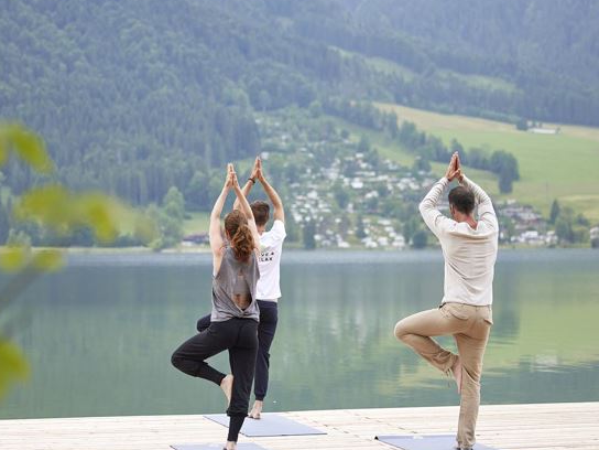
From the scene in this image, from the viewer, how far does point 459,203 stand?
1183cm

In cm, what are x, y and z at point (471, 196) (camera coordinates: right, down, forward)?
(101, -16, 1189)

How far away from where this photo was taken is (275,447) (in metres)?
12.6

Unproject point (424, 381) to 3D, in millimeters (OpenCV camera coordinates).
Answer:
(1960, 2444, 31747)

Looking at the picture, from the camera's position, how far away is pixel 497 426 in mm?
14329

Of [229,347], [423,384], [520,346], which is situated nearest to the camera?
[229,347]

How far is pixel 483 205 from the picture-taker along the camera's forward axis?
12173mm

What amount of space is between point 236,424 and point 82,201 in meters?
8.51

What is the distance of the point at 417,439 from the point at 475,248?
167 centimetres

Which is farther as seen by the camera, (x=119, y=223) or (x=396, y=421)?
(x=396, y=421)

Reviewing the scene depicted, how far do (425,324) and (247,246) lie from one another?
1422mm

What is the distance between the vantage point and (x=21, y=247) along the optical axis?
3.54 metres

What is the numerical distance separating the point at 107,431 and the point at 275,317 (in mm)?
1504

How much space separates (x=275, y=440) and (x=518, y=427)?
212 cm

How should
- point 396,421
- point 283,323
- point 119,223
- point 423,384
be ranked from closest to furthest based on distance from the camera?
point 119,223
point 396,421
point 423,384
point 283,323

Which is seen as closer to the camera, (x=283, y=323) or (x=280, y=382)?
(x=280, y=382)

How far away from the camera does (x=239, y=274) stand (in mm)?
11359

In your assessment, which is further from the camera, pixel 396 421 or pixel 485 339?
pixel 396 421

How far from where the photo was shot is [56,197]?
327cm

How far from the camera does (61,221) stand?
324 centimetres

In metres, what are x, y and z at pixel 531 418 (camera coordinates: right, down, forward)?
(1.72, 1.43, 15.03)

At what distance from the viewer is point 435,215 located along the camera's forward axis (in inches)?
477

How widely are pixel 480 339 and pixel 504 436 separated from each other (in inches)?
71.5
